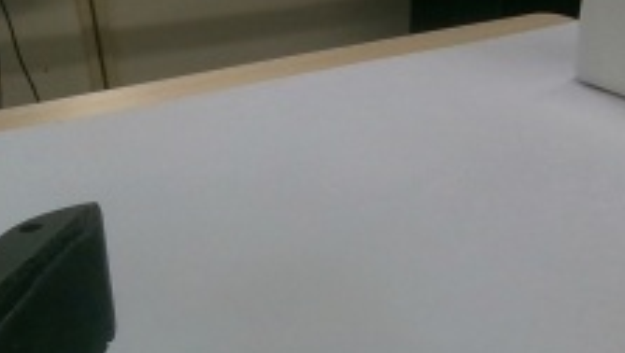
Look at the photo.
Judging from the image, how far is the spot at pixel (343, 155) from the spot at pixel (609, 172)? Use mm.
About 156 millimetres.
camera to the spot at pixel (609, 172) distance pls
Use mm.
About 349 millimetres.
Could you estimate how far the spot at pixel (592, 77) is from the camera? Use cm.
It's 45.8 centimetres away.
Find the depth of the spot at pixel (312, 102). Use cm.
I'd say 43.6 centimetres.
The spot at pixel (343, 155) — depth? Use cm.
The depth is 36.6 centimetres.
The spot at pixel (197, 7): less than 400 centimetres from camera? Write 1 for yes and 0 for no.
1
